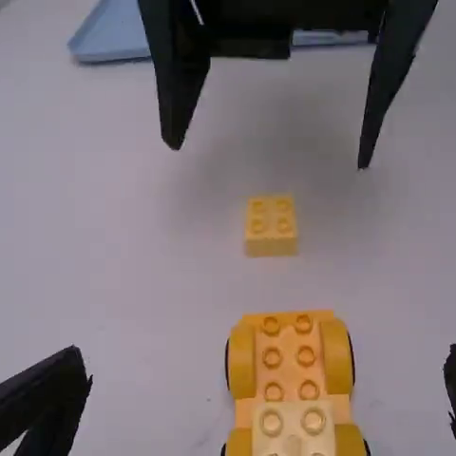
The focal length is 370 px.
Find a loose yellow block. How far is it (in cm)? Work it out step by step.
Position in the image: (272, 227)
Edges: (271, 195), (271, 256)
Size in the image = 256 - 195 = 61 px
Physical size ≈ 4.0 cm
Depth = focal length · physical size / size in the image = 370 · 4.0 / 61 = 24.3 cm
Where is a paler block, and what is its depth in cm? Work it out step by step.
Position in the image: (293, 430)
Edges: (252, 427), (333, 427)
Size in the image = 333 - 252 = 81 px
Physical size ≈ 3.2 cm
Depth = focal length · physical size / size in the image = 370 · 3.2 / 81 = 14.6 cm
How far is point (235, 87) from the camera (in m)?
0.363
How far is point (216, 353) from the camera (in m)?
0.202
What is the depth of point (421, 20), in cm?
15.3
